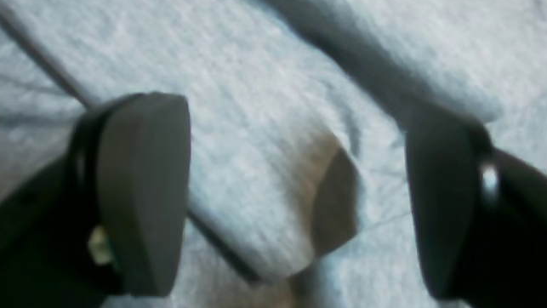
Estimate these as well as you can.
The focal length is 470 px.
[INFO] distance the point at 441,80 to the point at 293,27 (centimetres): 5.4
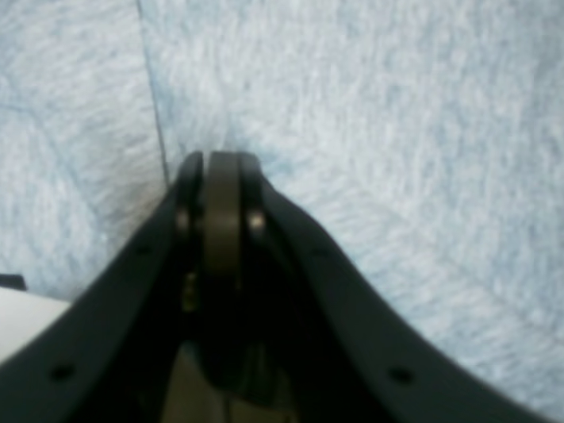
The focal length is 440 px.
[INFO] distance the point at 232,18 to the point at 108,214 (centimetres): 6.5
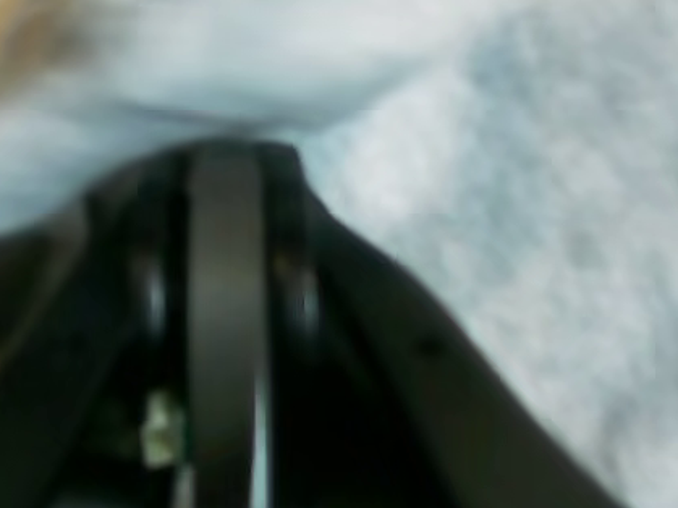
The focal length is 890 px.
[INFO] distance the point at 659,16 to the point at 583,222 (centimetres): 3.7
